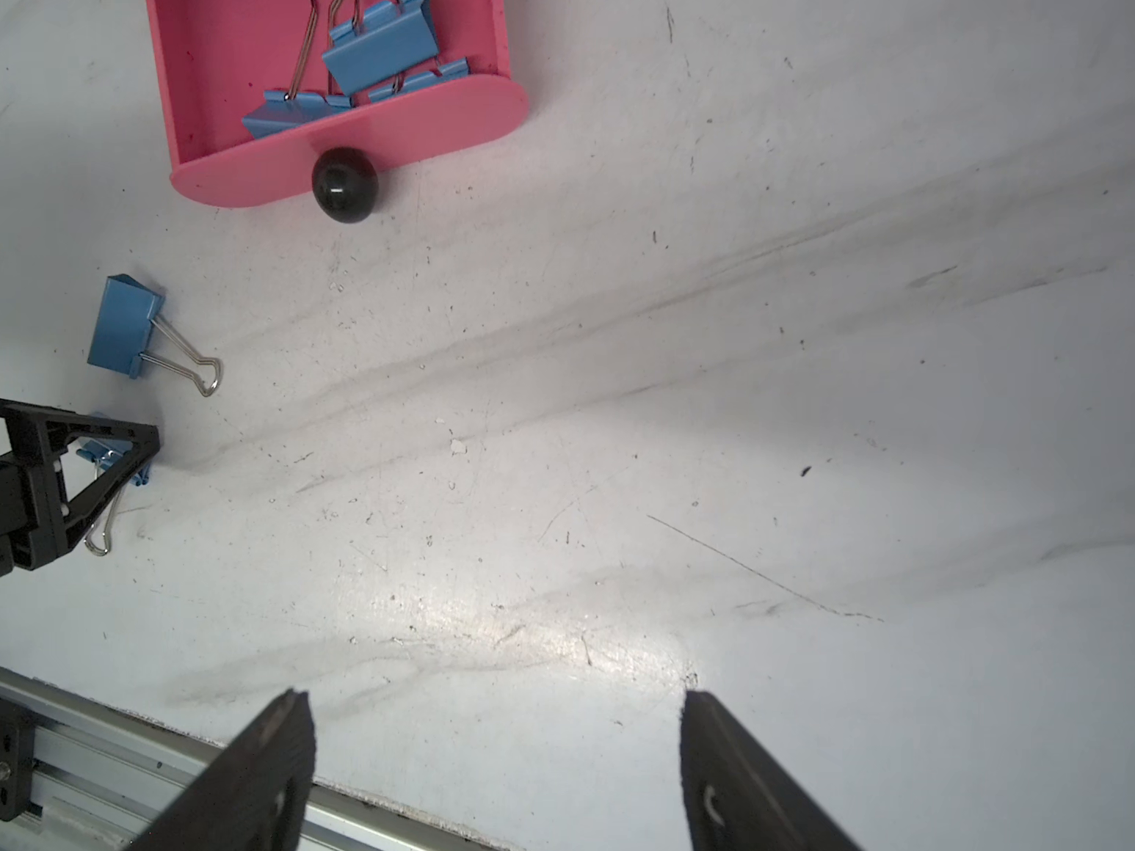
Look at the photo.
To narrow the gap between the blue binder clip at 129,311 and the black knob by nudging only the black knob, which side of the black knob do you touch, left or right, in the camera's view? Right
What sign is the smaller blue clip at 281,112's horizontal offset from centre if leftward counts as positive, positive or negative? Positive
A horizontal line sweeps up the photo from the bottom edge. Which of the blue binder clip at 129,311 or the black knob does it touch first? The blue binder clip
